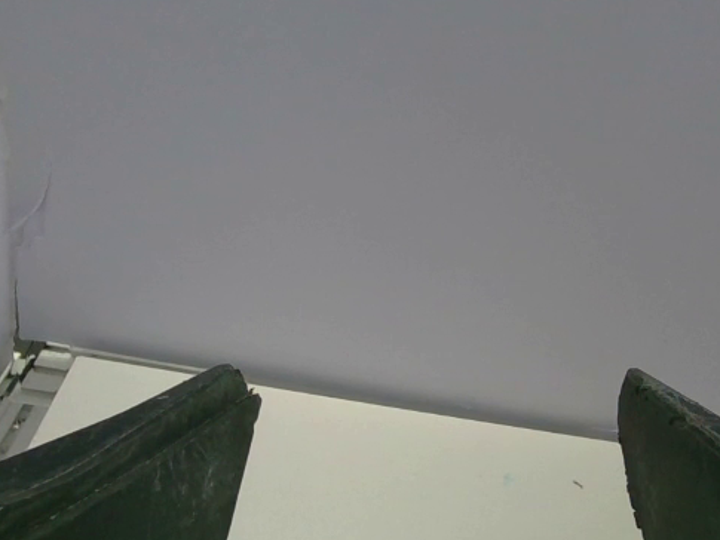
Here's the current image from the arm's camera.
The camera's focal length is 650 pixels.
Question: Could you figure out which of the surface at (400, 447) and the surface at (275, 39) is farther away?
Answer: The surface at (400, 447).

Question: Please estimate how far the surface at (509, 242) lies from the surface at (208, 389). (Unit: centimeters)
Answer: 47.3 cm.

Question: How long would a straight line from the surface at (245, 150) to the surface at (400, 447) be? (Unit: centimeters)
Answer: 32.1 cm.

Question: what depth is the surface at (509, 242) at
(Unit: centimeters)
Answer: 57.0 cm.

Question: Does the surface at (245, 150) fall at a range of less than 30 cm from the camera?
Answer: Nope.

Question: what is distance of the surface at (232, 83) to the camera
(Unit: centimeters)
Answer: 49.7 cm.

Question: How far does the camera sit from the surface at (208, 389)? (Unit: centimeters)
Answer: 12.9 cm.

